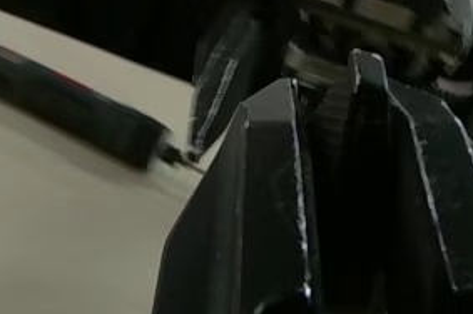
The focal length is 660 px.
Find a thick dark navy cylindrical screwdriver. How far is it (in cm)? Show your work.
Position in the image: (122, 132)
Edge pixels: (58, 127), (80, 84)
Apparent size = √((80 − 58)² + (127 − 84)²) = 48 px
Physical size ≈ 3.7 cm
Depth = focal length × physical size ÷ apparent size = 660 × 3.7 ÷ 48 = 50.9 cm
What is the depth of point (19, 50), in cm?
62.7
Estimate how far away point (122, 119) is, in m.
0.510
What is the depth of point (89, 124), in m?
0.510
